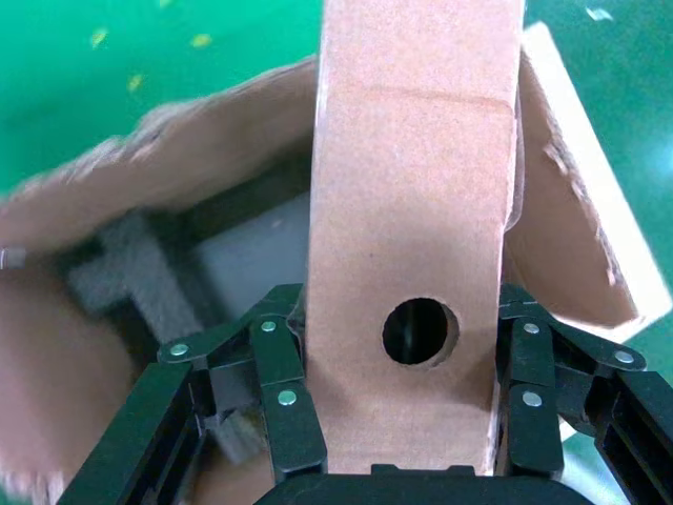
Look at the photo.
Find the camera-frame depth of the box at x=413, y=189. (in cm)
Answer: 11 centimeters.
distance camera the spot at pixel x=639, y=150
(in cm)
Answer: 49 centimeters.
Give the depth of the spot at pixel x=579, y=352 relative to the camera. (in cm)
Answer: 11 centimeters.
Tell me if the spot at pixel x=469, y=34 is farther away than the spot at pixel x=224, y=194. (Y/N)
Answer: N.
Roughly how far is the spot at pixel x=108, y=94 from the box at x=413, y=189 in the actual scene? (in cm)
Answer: 44 centimeters.
